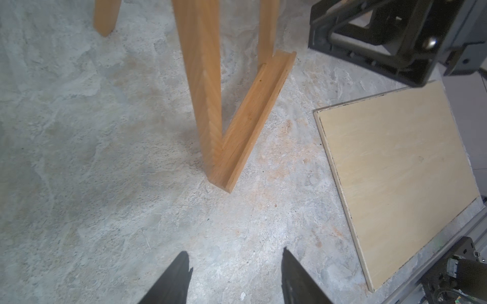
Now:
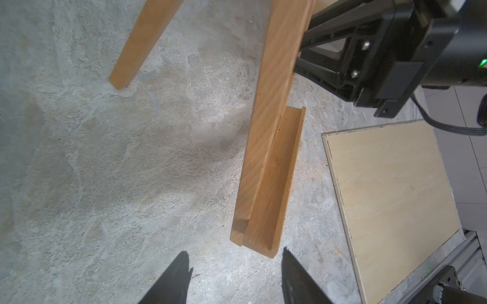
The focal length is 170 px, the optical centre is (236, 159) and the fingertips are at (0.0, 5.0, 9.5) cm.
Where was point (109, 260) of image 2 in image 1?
[89, 265]
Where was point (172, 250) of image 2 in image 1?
[155, 249]
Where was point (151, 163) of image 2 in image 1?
[124, 162]
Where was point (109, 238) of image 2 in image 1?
[87, 243]
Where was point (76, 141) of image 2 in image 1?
[41, 148]
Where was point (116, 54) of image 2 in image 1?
[74, 50]
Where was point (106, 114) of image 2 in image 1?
[69, 116]
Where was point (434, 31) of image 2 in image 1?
out of view
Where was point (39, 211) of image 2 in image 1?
[11, 224]
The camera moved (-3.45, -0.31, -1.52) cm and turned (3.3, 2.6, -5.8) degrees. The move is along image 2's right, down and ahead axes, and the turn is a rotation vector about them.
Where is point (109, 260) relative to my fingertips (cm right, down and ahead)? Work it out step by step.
Match in image 1: (89, 265)
Lens distortion: small
Without the rotation = (89, 265) rotated by (-3.3, -2.6, 5.8) degrees = (57, 267)
Disparity in x = 57 − 109 = -52 px
Pixels from centre = 57 − 236 = -179 px
Depth = (focal length × move right − pixels from centre × move ahead) / disparity = (170 × (-3.45) − (-179) × (-1.52)) / (-52) = (-586.5 − 272.08) / (-52) = -858.58 / (-52) = 16.5 cm
Right of the camera ≈ -12.4 cm
Down from the camera ≈ 9.2 cm
Offset = (right, down, depth) − fingertips = (-12.4, 9.2, 16.5) − (0.0, 5.0, 9.5) = (-12.4, 4.2, 7.0) cm
Between the fingers? no
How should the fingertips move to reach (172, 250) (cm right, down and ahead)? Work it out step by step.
Match in image 1: (155, 249)
Lens distortion: small
Without the rotation = (155, 249) rotated by (-3.3, -2.6, 5.8) degrees = (133, 255)
Disparity in x = 133 − 172 = -39 px
Pixels from centre = 133 − 236 = -103 px
Depth = (focal length × move right − pixels from centre × move ahead) / disparity = (170 × (-3.45) − (-103) × (-1.52)) / (-39) = (-586.5 − 156.56) / (-39) = -743.06 / (-39) = 19.1 cm
Right of the camera ≈ -7.2 cm
Down from the camera ≈ 9.5 cm
Offset = (right, down, depth) − fingertips = (-7.2, 9.5, 19.1) − (0.0, 5.0, 9.5) = (-7.2, 4.5, 9.6) cm
Between the fingers? no
